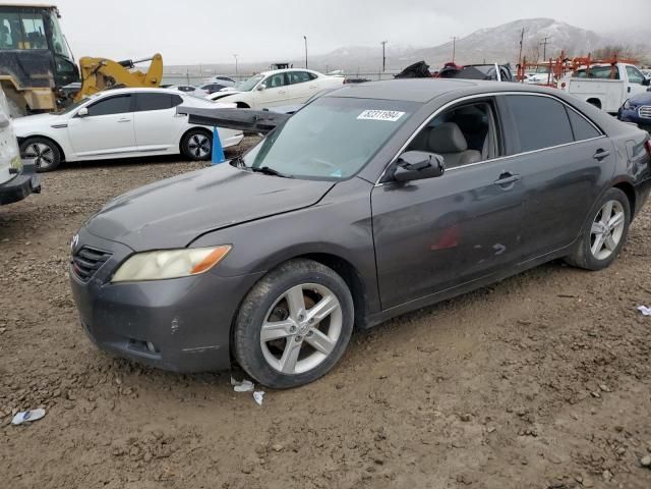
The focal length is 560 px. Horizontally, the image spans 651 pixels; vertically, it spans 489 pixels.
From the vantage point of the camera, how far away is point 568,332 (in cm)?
375

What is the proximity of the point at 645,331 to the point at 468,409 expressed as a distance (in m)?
1.61

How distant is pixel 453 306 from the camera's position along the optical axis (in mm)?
4172

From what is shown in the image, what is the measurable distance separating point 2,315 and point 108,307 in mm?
1840

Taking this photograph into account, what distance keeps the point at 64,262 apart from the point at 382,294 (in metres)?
3.50

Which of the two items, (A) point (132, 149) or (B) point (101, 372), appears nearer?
(B) point (101, 372)

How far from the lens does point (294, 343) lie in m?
3.06

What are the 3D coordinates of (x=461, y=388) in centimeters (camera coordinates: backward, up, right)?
(-314, -80, 76)

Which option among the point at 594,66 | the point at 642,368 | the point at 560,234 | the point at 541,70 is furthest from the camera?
the point at 541,70

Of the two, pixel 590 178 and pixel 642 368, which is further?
pixel 590 178

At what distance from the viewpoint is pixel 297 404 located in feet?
9.95

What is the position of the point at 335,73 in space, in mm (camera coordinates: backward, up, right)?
(-26203, 7925, 449)

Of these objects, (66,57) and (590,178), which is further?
(66,57)

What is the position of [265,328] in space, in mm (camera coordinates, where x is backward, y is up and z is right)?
(-2953, -440, -312)

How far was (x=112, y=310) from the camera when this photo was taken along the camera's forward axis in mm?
2893

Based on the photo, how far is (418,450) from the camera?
8.70 feet

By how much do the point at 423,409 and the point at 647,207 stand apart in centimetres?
531

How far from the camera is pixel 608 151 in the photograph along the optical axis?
446 cm

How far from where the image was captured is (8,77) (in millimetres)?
12695

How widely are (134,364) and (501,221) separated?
2519 millimetres

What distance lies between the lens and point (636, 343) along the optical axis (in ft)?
11.8

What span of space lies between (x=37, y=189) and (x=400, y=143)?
188 inches

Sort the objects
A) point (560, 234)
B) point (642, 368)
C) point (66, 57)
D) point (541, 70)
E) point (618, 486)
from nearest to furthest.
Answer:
point (618, 486), point (642, 368), point (560, 234), point (66, 57), point (541, 70)
